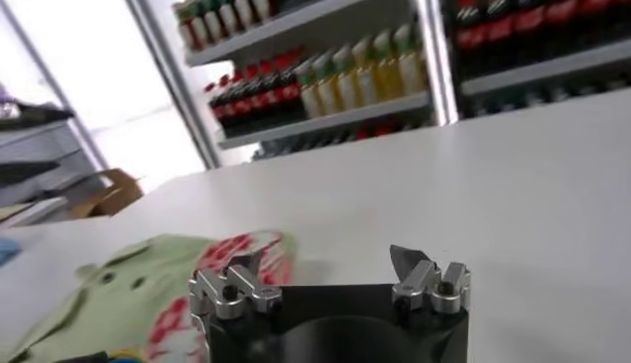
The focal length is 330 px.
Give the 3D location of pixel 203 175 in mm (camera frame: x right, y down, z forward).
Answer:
(-263, -15, 778)

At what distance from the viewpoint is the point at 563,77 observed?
102.4cm

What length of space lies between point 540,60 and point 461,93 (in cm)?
21.0

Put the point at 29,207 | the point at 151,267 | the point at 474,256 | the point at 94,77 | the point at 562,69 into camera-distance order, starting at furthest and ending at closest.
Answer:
the point at 94,77 → the point at 29,207 → the point at 562,69 → the point at 151,267 → the point at 474,256

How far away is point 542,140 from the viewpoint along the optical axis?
406 mm

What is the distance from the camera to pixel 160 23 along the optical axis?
1991 millimetres

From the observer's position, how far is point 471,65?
96.6 centimetres

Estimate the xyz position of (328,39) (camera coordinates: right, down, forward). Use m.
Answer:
(0.056, -0.592, 1.374)

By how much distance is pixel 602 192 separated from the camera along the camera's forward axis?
29.2 cm

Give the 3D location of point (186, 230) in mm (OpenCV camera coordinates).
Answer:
(-210, 80, 533)

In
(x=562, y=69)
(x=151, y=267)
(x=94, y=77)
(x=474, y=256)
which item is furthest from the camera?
(x=94, y=77)

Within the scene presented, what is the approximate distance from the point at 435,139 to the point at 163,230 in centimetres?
47.8

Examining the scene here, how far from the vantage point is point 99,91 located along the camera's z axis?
2.450 m

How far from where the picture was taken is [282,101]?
1.234 meters

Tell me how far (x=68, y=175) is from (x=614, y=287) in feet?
11.427

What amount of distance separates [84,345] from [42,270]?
14.61 inches

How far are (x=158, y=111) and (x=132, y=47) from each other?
431 mm

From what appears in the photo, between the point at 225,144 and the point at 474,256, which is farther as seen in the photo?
the point at 225,144

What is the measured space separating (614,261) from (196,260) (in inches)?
16.00

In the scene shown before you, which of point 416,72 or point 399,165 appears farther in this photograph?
point 416,72

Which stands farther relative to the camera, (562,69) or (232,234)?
(562,69)

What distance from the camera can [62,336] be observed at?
0.362 metres

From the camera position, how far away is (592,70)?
1001 mm
